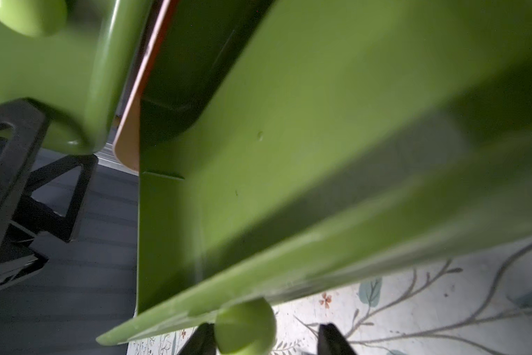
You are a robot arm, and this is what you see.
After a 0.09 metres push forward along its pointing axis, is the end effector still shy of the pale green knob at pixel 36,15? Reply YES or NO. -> NO
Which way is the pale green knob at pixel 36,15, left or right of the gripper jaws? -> Left
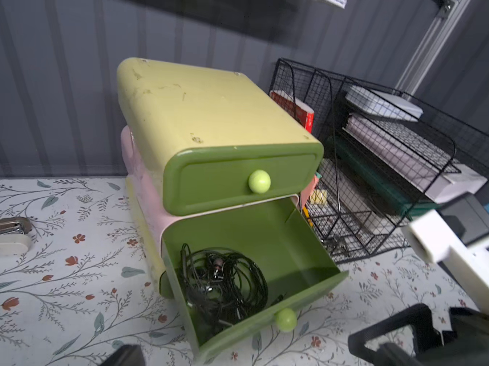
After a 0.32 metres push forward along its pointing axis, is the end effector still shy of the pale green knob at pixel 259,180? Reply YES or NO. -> NO
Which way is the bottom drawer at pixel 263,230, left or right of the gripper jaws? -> Right
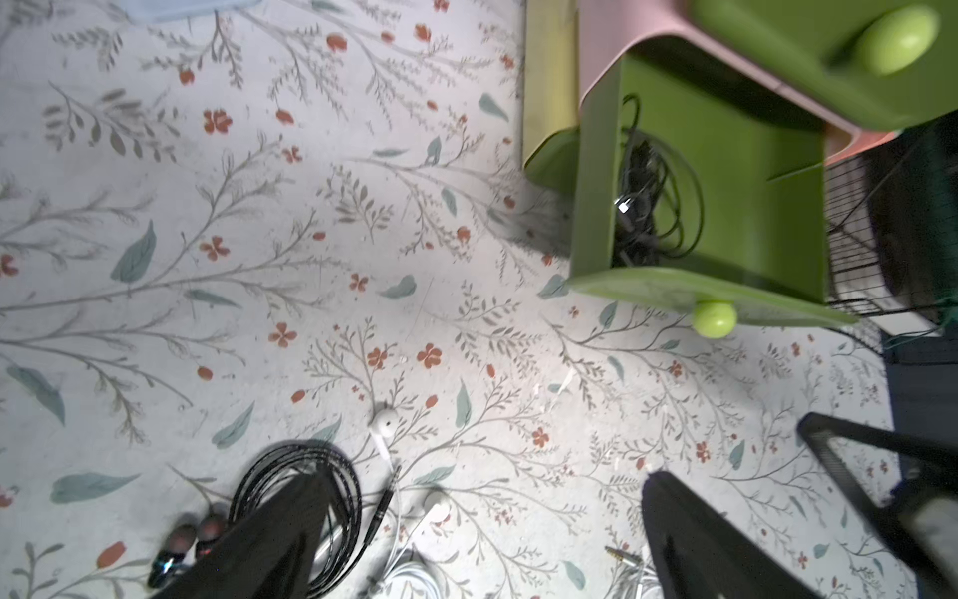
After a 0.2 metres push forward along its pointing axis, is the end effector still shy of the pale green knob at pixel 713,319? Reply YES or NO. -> NO
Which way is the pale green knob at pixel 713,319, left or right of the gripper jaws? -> Right
